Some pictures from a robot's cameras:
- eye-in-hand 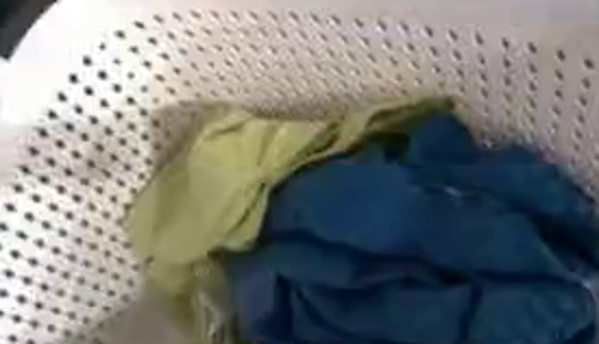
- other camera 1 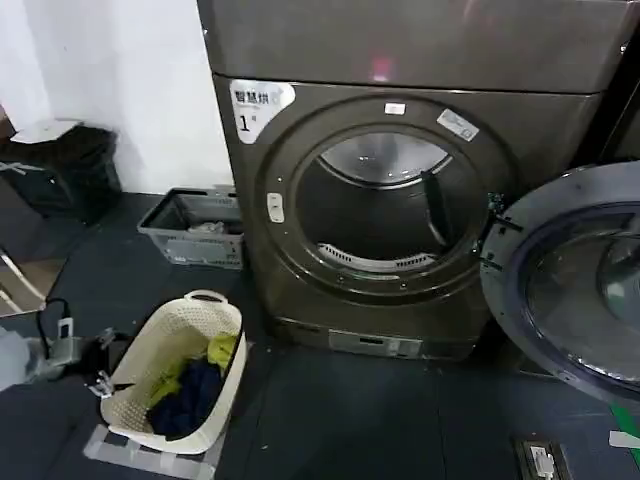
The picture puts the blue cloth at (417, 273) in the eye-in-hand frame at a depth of 46.7 centimetres.
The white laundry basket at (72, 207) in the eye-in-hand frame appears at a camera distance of 49.3 centimetres.
